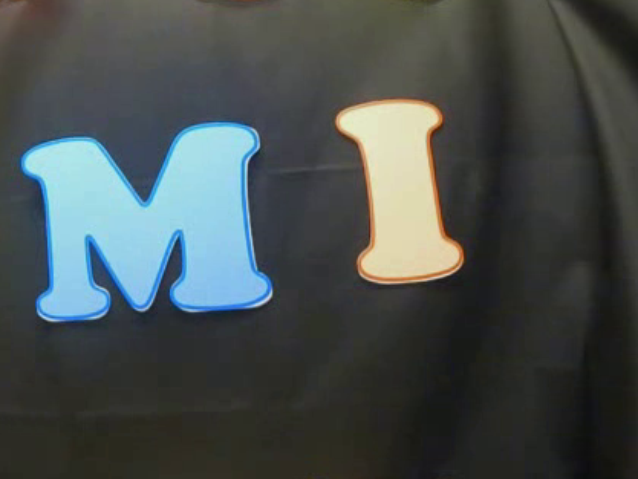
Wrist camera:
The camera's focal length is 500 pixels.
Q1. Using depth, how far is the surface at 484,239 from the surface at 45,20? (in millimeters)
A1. Approximately 802 millimeters.

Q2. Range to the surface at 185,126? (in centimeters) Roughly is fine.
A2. About 68 centimeters from the camera.

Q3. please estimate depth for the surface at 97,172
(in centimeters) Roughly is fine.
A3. The surface at 97,172 sits about 65 centimeters away.

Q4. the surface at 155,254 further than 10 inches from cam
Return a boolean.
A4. true

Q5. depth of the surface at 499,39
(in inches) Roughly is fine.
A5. 31 inches, roughly.

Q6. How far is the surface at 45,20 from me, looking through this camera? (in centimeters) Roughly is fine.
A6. The camera is 63 centimeters from the surface at 45,20.

